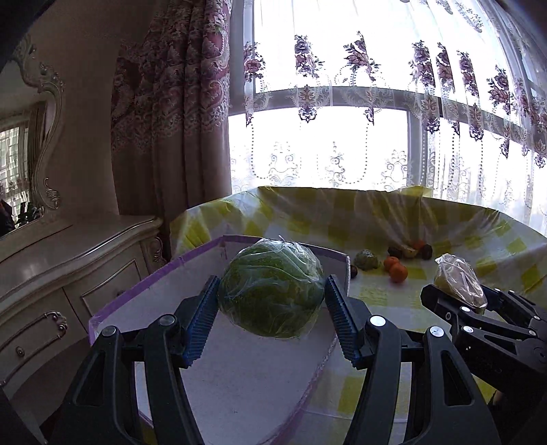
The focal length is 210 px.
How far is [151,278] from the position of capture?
0.27 metres

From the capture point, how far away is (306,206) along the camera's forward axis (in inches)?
24.01

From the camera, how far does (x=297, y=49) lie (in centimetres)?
52.4

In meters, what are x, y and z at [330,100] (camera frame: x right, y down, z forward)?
(0.175, -0.401, 0.565)

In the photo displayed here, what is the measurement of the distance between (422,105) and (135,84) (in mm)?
1049

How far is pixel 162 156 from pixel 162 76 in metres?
0.26

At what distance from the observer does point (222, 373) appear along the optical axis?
9.34 inches

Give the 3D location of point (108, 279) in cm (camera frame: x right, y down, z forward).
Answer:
(-42.1, 13.2, 39.9)

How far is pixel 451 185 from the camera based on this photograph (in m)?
0.50

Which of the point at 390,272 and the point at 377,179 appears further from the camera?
the point at 377,179

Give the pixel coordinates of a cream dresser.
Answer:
[68,274]

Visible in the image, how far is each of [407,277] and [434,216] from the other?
24.2 centimetres

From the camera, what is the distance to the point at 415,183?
0.60m

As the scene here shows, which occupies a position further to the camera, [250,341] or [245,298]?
[250,341]

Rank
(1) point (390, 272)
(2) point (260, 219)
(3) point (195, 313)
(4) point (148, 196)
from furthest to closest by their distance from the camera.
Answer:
(4) point (148, 196), (2) point (260, 219), (1) point (390, 272), (3) point (195, 313)

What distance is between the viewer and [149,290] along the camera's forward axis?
264 millimetres

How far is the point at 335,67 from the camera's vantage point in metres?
0.52

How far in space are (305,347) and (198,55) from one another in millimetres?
729
